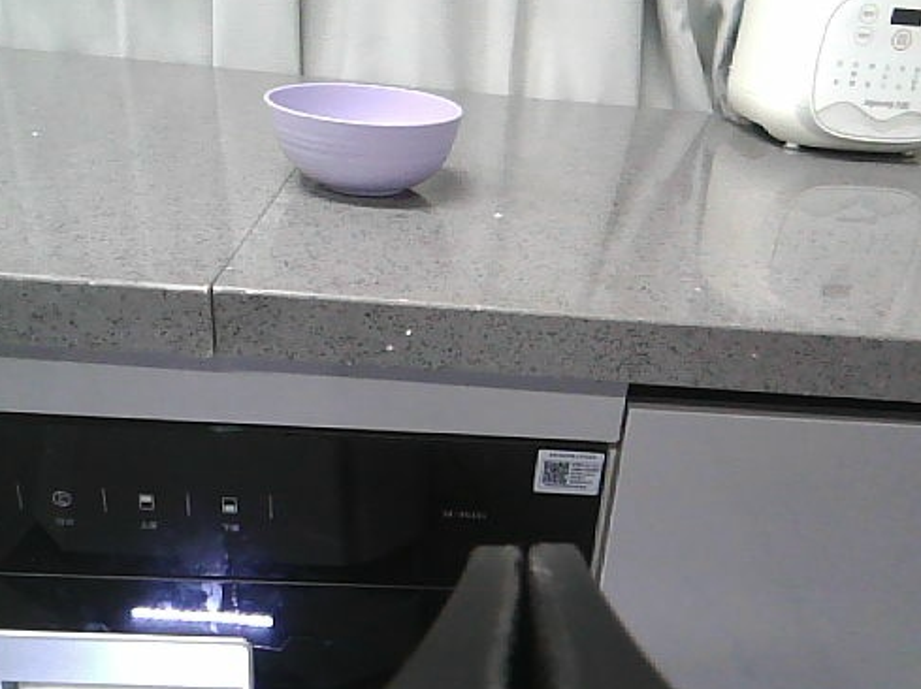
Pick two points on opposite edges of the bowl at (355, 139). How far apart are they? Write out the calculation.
Actual span: about 11.4 cm
Endpoints: (279, 139), (452, 139)
Span in the image = 452 - 279 = 173 px
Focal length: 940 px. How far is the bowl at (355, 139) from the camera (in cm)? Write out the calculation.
Depth = focal length * actual span / span in the image = 940 * 11.4 / 173 = 61.9 cm
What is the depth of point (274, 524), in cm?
56.9
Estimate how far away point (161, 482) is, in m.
0.552
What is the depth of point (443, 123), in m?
0.626
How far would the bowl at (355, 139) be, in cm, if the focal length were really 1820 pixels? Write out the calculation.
Depth = focal length * actual span / span in the image = 1820 * 11.4 / 173 = 119.9 cm
